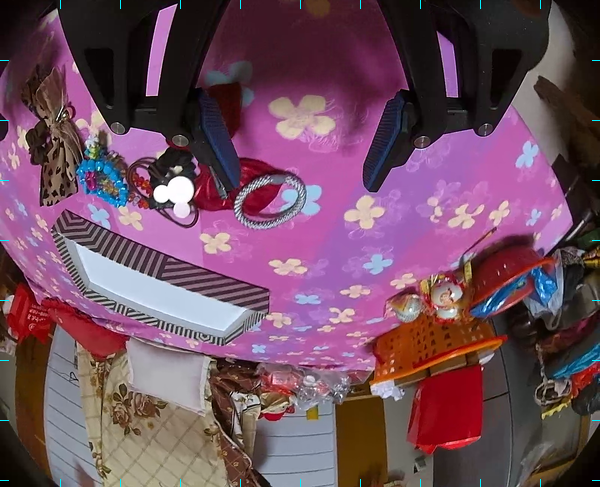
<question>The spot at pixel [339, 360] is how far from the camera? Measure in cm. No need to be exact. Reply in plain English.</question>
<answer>Depth: 65 cm.</answer>
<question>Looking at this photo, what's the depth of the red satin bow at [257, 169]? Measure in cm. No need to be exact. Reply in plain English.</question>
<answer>The red satin bow at [257, 169] sits about 17 cm away.</answer>
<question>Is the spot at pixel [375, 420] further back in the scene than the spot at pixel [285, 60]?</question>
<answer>yes</answer>
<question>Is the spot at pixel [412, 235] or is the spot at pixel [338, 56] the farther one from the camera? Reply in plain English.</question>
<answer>The spot at pixel [412, 235], it's more distant.</answer>
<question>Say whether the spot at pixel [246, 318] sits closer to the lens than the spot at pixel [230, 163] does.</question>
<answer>no</answer>
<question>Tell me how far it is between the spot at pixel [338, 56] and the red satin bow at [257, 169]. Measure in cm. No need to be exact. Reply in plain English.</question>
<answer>Looks like 10 cm.</answer>
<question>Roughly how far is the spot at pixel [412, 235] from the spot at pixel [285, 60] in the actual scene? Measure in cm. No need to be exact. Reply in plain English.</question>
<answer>Approximately 21 cm.</answer>
